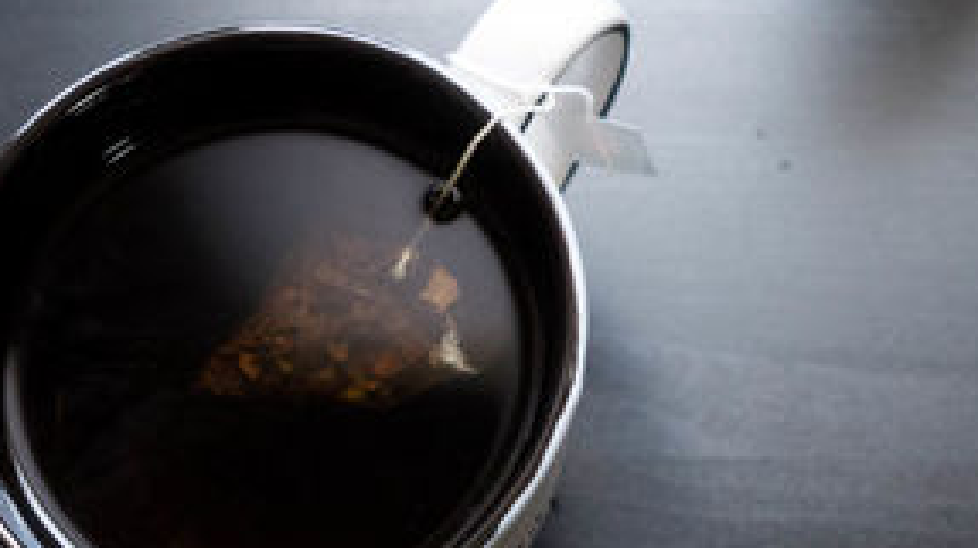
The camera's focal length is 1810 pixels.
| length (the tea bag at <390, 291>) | 7.0 centimeters |
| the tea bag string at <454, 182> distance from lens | 26.5 centimeters |
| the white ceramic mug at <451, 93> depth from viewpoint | 25.1 centimeters |
